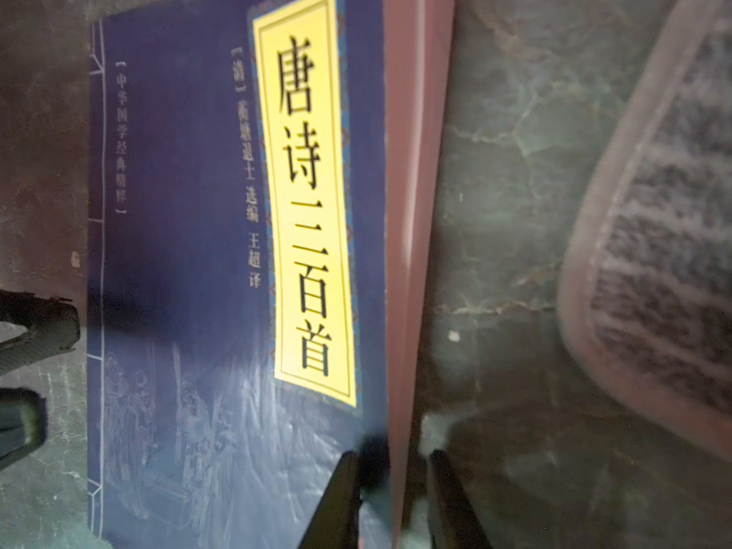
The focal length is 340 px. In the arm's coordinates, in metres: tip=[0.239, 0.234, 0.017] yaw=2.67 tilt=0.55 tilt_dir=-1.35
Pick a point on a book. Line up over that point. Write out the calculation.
Book: pixel (267, 91)
Where the gripper would land: (396, 476)
Error right in the picture ≈ -0.033 m
Error up in the picture ≈ 0.097 m
Picture right, in the arm's axes = (cos(yaw), sin(yaw)) = (cos(2.67), sin(2.67)) = (-0.891, 0.454)
Picture up, in the arm's axes = (-sin(yaw), cos(yaw)) = (-0.454, -0.891)
Move = error right · picture right + error up · picture up = -0.033 · (-0.891, 0.454) + 0.097 · (-0.454, -0.891) = (-0.015, -0.101) m
Goal = tip + move = (0.239, 0.234) + (-0.015, -0.101) = (0.224, 0.133) m
Distance to move = √((-0.015)² + (-0.101)²) = 0.102 m
Lined up before the move (within 0.02 m)? 0.102 ≥ 0.02, so no
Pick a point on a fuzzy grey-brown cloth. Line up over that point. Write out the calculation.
Fuzzy grey-brown cloth: pixel (722, 290)
Where the gripper would land: (396, 476)
Error right in the picture ≈ 0.073 m
Error up in the picture ≈ 0.050 m
Picture right, in the arm's axes = (cos(yaw), sin(yaw)) = (cos(2.67), sin(2.67)) = (-0.891, 0.454)
Picture up, in the arm's axes = (-sin(yaw), cos(yaw)) = (-0.454, -0.891)
Move = error right · picture right + error up · picture up = 0.073 · (-0.891, 0.454) + 0.050 · (-0.454, -0.891) = (-0.088, -0.011) m
Goal = tip + move = (0.239, 0.234) + (-0.088, -0.011) = (0.151, 0.223) m
Distance to move = √((-0.088)² + (-0.011)²) = 0.089 m
Lined up before the move (within 0.02 m)? 0.089 ≥ 0.02, so no
